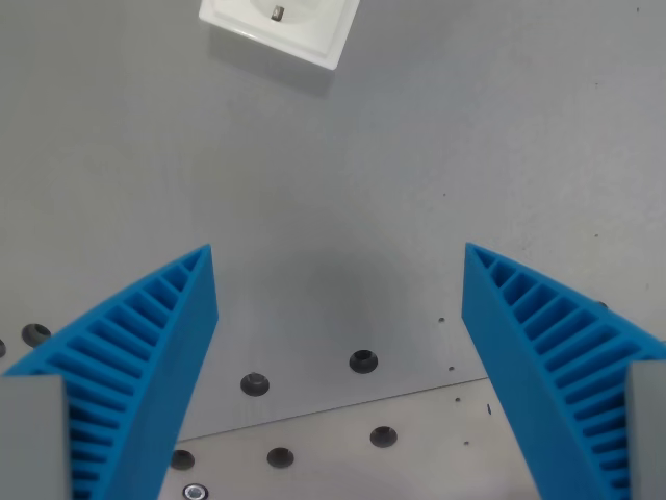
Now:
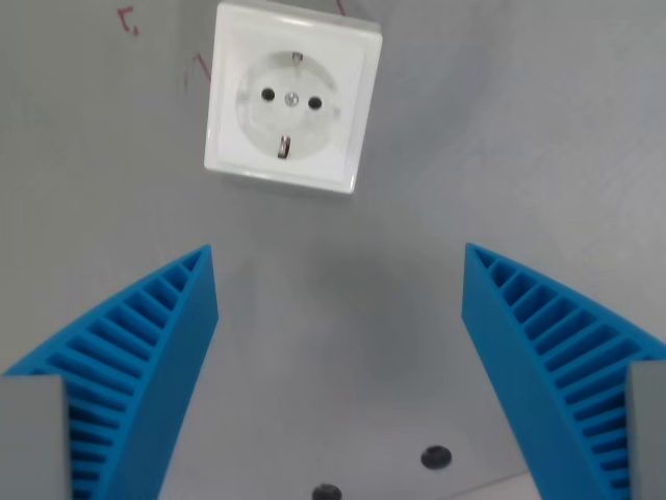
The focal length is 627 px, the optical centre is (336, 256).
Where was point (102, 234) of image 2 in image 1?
[82, 87]
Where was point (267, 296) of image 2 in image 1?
[234, 178]
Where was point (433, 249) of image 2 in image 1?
[397, 155]
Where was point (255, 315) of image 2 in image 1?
[219, 195]
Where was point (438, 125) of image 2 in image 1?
[421, 32]
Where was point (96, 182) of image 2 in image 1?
[84, 32]
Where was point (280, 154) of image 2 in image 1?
[274, 17]
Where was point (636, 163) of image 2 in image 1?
[591, 100]
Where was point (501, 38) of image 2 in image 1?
out of view
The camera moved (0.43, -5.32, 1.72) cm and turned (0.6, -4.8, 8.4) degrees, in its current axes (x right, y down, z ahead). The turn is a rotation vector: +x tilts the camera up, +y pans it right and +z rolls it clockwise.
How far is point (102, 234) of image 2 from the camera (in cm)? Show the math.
Same point in image 1: (82, 87)
Lens distortion: small
With the camera's turn undone = (82, 87) rotated by (-0.6, 4.8, -8.4) degrees = (121, 133)
Shift in y = 133 − 234 = -101 px
Pixels from centre = 133 − 256 = -123 px
Depth = (focal length × move down − pixels from centre × move ahead) ÷ shift = (627 × (-5.32) − (-123) × 1.72) ÷ (-101) = (-3335.64 − (-211.56)) ÷ (-101) = -3124.08 ÷ (-101) = 30.9 cm
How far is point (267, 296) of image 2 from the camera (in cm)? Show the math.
Same point in image 1: (234, 178)
Lens distortion: small
With the camera's turn undone = (234, 178) rotated by (-0.6, 4.8, -8.4) degrees = (278, 197)
Shift in y = 197 − 296 = -99 px
Pixels from centre = 197 − 256 = -59 px
Depth = (focal length × move down − pixels from centre × move ahead) ÷ shift = (627 × (-5.32) − (-59) × 1.72) ÷ (-99) = (-3335.64 − (-101.48)) ÷ (-99) = -3234.16 ÷ (-99) = 32.7 cm
